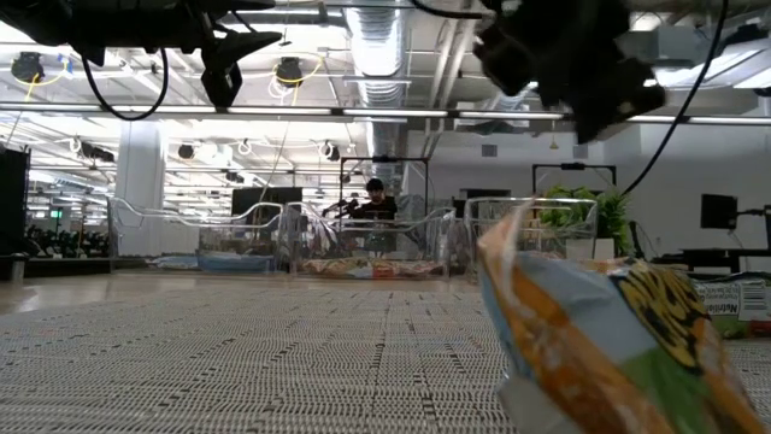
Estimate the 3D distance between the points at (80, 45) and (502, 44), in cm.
42.8
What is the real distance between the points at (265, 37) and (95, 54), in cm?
18.8
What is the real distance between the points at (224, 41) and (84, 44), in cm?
14.1
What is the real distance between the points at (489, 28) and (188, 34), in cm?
31.6
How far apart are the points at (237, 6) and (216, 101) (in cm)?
11.8
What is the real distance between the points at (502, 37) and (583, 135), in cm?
11.4
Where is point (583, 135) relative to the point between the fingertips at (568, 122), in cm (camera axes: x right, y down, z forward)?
1.5, 0.7, 0.9
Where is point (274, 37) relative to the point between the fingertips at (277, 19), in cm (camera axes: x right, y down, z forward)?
-0.6, 1.6, 0.8
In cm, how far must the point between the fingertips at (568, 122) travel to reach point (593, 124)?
2.1
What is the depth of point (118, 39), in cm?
42.2
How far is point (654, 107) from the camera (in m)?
0.312
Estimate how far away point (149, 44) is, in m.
0.423
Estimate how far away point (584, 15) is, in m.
0.241
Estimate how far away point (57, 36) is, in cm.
42.7
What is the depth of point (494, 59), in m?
0.332
